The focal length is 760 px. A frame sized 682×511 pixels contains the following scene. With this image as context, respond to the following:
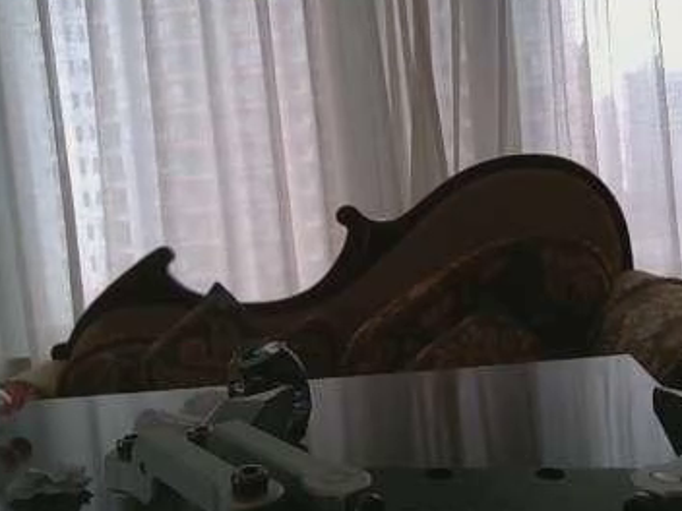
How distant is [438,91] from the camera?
2715 mm

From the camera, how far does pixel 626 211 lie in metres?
2.677

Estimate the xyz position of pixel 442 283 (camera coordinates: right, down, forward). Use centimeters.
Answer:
(26.6, 7.2, 195.5)

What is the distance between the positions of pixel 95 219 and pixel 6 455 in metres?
2.189

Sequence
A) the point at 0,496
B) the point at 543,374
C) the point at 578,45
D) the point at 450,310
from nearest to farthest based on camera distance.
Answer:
the point at 0,496 → the point at 543,374 → the point at 450,310 → the point at 578,45

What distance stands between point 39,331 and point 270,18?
144.4cm

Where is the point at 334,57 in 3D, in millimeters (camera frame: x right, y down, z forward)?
(-20, -722, 2747)

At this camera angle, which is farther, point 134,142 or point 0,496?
point 134,142

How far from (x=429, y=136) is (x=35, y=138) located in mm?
1436

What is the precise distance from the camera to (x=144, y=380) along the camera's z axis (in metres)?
1.932

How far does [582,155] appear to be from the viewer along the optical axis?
2680 mm

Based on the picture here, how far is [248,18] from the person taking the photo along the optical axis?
2765 mm

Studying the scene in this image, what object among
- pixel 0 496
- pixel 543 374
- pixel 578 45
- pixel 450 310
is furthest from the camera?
pixel 578 45

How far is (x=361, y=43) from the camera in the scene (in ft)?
8.955

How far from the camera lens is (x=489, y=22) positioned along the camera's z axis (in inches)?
105.71

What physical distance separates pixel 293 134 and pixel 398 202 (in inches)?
17.87

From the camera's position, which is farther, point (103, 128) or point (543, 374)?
point (103, 128)

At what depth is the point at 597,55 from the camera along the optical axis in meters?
2.648

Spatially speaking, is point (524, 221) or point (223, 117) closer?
point (524, 221)

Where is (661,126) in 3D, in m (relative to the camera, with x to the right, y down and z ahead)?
(1.171, -0.472, 2.631)

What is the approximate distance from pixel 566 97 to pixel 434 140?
51.1 centimetres

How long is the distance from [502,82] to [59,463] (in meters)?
2.274

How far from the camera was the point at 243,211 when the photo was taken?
9.345ft
